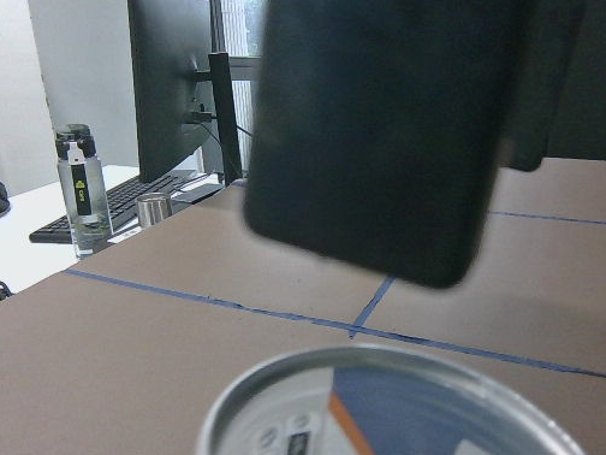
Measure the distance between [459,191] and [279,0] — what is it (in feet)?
0.109

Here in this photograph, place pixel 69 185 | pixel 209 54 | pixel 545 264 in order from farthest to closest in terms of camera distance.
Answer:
pixel 209 54 → pixel 69 185 → pixel 545 264

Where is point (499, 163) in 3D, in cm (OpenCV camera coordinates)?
(2.5, -0.8, 7.1)

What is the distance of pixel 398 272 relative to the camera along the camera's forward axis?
0.077 meters

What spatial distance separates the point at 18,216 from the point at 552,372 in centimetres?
118.6

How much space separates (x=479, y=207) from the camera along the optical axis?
0.072 metres

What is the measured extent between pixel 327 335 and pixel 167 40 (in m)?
0.713

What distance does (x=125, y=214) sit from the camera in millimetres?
1198

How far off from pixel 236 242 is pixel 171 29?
48.3 cm

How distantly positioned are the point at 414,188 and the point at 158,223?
85.4 centimetres

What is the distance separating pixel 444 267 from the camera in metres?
0.076

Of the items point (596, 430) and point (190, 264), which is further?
point (190, 264)

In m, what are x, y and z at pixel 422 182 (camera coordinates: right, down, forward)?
(0.015, -0.006, 0.072)

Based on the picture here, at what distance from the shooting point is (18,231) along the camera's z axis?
1.188 metres

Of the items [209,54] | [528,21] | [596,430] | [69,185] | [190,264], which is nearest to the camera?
[528,21]

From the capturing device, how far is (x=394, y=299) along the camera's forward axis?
0.612 metres

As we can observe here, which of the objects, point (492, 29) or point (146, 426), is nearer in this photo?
point (492, 29)

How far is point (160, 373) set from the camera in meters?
0.504

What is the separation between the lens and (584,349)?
19.65 inches

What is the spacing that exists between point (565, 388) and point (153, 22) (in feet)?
2.782

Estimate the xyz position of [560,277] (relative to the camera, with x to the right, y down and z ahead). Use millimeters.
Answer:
(300, 58, 638)

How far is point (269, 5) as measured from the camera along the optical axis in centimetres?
7.1

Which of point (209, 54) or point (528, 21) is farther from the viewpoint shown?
point (209, 54)
